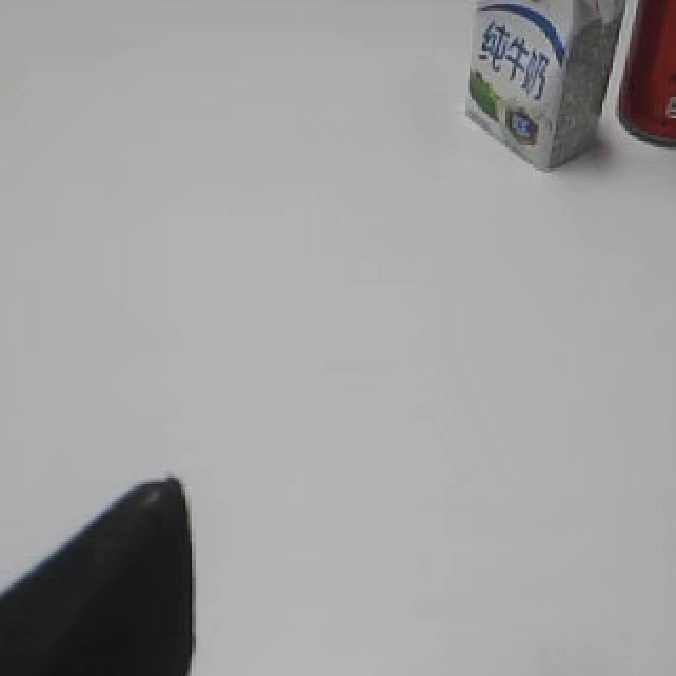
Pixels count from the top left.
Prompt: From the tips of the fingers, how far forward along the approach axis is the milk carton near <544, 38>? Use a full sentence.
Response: The forward distance from the fingertips along the tool axis to the milk carton near <544, 38> is 14.6 inches.

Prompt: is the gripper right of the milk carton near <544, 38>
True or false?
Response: false

